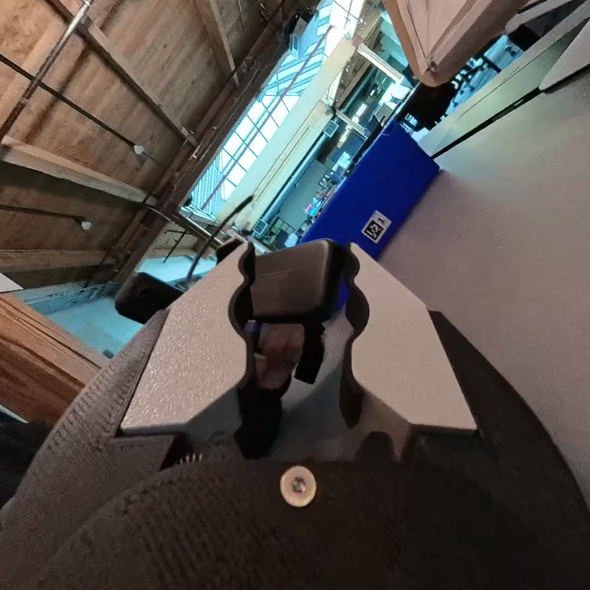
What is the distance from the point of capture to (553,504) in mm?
53

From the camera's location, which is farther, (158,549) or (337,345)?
(337,345)

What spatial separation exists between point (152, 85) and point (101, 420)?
4.92 meters

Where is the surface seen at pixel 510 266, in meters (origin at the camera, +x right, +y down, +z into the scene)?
(0.130, -0.019, 0.181)

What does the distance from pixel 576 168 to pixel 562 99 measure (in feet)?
0.41

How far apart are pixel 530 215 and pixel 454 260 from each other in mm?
60

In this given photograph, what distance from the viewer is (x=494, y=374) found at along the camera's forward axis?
2.90 inches

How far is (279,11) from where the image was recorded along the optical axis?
460.2 centimetres

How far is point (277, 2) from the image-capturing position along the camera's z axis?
433.8 cm

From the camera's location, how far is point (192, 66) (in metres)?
4.12

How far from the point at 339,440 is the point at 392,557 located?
201 millimetres

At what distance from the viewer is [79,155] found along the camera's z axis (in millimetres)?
3512

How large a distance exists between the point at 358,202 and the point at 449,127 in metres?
0.32

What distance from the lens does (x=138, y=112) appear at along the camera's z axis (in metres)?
3.84

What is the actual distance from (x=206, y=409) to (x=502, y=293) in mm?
177

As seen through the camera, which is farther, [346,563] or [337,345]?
[337,345]

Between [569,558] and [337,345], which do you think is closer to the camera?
[569,558]

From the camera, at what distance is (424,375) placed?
0.07m

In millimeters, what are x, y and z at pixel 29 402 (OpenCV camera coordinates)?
(-702, 278, 854)

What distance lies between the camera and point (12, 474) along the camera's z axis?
32.8cm

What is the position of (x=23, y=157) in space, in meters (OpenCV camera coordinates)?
(-2.388, -1.235, 2.653)
